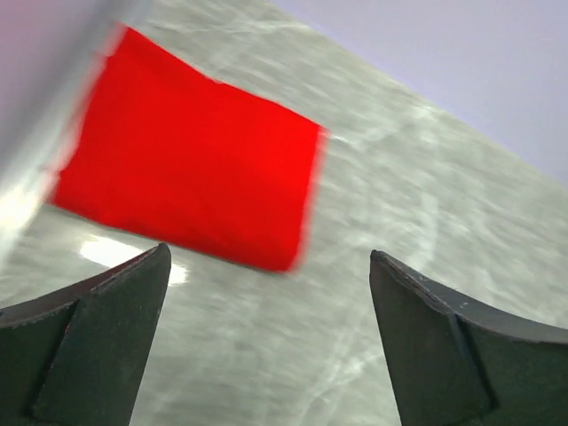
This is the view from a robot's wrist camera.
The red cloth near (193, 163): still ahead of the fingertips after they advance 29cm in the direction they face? No
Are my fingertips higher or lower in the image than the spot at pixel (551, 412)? Higher
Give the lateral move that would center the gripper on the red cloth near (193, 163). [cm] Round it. 9cm left
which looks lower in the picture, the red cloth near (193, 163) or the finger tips The finger tips
